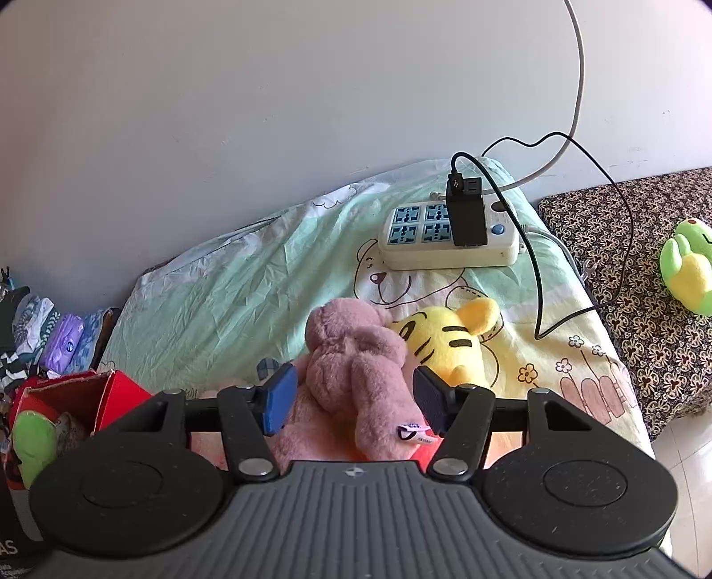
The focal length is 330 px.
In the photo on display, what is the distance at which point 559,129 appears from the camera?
0.485 metres

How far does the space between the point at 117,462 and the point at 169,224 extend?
2.214 ft

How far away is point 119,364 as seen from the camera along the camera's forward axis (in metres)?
0.470

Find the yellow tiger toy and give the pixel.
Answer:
(450, 343)

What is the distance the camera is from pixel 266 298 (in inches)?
17.93

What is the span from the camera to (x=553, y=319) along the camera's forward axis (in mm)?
289

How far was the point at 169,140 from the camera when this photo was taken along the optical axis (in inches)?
18.93

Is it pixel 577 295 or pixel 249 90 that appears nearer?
pixel 577 295

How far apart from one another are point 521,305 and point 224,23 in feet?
1.832

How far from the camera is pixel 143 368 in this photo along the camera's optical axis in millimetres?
441

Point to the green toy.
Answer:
(687, 267)

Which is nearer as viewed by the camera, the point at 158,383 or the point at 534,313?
the point at 534,313

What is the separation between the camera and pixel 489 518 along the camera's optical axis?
0.042 meters

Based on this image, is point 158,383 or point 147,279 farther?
point 147,279

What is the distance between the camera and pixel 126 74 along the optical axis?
372 mm

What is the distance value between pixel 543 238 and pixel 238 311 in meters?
0.418

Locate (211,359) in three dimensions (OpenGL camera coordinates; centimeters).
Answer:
(-19.1, -9.2, -40.6)

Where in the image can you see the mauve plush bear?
(356, 369)

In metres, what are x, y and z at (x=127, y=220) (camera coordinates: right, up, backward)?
(-0.495, 0.150, -0.587)

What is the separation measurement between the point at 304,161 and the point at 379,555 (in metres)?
0.572
